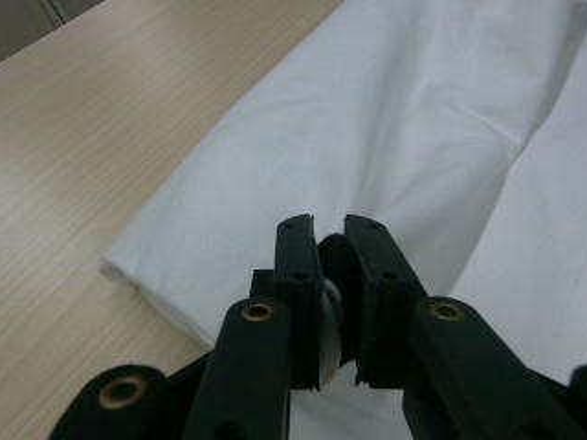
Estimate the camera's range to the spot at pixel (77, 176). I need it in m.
Depth: 0.254m.
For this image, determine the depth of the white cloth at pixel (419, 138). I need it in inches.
Maybe 7.7in.
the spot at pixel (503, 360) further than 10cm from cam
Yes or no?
no
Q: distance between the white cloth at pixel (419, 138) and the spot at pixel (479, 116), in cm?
They're about 3.4cm apart.
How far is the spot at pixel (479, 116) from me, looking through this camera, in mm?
Somewhere near 199mm.
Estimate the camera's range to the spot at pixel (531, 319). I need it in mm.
Somewhere near 139mm.
